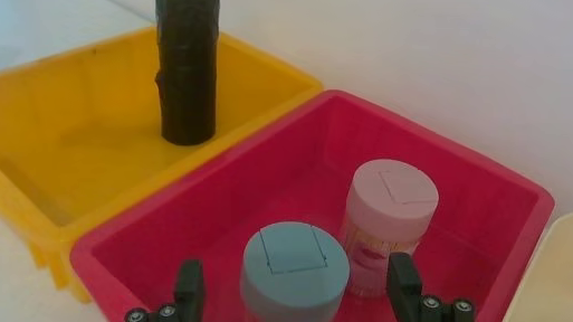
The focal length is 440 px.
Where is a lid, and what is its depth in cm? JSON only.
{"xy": [295, 265], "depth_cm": 19.9}
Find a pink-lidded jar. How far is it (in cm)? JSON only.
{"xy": [392, 200], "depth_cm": 24.4}
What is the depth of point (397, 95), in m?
0.391
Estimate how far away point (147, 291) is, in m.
0.269
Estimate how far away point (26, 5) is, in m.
0.579
